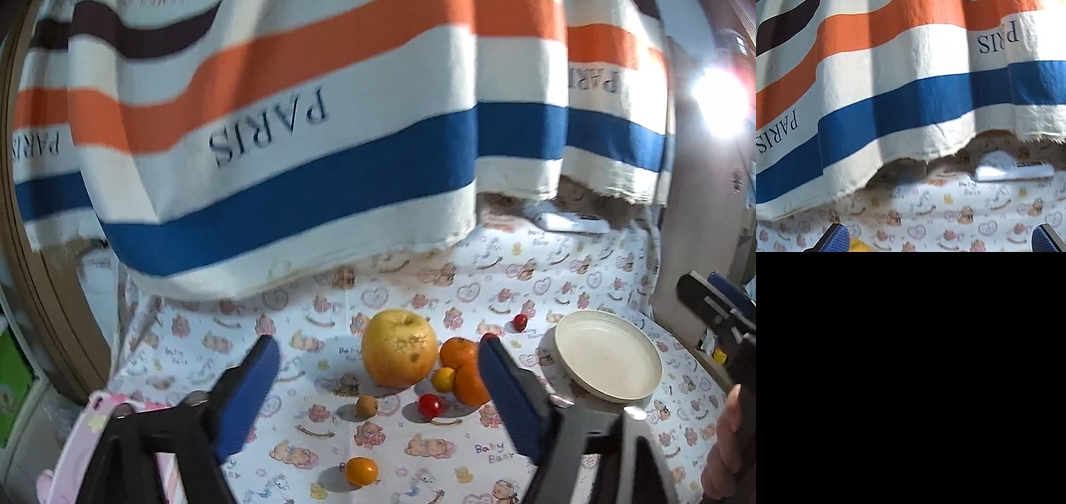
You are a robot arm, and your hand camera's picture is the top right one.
Okay, point (811, 120) versus point (1034, 3): which one's closer to the camera?
=> point (1034, 3)
Judge whether the white flat box near (1013, 172) lies more than 20 centimetres away from the camera.
=> Yes
How much is the distance from the striped cloth near (905, 63) to the white flat box near (1013, 172)? Answer in cm. Number only.
=> 24.0
